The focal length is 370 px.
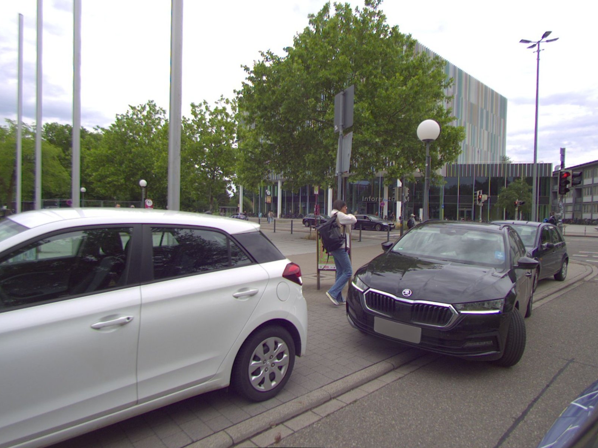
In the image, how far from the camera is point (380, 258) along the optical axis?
15.6 ft

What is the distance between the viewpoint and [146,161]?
112ft

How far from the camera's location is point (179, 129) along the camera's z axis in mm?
4919

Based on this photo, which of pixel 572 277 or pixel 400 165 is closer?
pixel 572 277

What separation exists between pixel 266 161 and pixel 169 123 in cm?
1436

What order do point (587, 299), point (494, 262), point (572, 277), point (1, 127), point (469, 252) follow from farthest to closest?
point (1, 127) → point (572, 277) → point (587, 299) → point (494, 262) → point (469, 252)

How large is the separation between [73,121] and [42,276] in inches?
274

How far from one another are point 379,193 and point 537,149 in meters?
41.3

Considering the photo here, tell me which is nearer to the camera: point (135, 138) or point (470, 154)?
point (135, 138)

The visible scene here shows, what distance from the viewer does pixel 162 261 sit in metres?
3.85

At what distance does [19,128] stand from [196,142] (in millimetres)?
10722

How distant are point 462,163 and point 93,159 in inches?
2282

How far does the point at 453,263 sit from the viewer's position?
4369 millimetres

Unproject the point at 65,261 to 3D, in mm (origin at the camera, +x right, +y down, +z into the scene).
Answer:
(-2095, 328, 3252)

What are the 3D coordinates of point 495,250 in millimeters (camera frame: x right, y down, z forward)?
(2747, 358, 5325)

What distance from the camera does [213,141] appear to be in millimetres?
27173

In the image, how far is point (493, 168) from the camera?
65.4 meters

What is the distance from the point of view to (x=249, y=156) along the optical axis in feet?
68.0

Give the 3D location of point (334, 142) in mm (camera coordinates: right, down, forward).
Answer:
(1487, -3309, 15701)

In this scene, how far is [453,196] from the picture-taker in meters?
67.0

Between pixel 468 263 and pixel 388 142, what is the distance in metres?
12.8

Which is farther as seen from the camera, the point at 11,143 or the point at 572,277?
the point at 11,143

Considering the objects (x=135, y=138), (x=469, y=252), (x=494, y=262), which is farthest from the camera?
(x=135, y=138)
